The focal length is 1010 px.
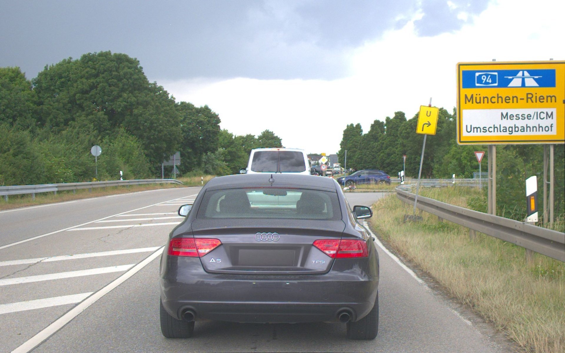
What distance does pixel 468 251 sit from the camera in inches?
564

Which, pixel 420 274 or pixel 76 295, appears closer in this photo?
pixel 76 295

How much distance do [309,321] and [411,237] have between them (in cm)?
1106

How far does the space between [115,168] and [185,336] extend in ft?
172

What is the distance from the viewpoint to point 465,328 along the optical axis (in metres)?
9.28

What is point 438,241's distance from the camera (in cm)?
1660

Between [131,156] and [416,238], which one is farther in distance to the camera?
[131,156]

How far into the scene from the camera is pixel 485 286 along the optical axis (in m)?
11.2

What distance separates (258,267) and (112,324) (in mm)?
2527

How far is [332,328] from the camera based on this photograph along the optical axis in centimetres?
756

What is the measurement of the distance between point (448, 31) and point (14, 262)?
870cm

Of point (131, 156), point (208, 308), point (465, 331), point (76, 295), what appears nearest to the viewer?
point (208, 308)

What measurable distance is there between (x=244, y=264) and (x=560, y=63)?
1221cm

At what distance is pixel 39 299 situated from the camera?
11182 mm

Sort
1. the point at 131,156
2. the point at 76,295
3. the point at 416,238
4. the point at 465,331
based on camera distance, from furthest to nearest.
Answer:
the point at 131,156, the point at 416,238, the point at 76,295, the point at 465,331

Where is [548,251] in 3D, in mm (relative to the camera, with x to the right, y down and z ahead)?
(3026, 874, 11371)

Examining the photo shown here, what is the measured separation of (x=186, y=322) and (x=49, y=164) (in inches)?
1589

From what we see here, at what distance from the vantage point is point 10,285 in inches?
485

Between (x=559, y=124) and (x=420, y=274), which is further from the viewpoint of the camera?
(x=559, y=124)

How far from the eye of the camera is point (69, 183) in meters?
43.8

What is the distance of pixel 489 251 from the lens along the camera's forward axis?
48.7 feet

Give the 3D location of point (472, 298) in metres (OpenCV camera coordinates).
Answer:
(2.03, 1.32, 10.67)

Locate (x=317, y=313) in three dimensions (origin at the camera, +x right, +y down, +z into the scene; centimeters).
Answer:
(27, 103, 744)
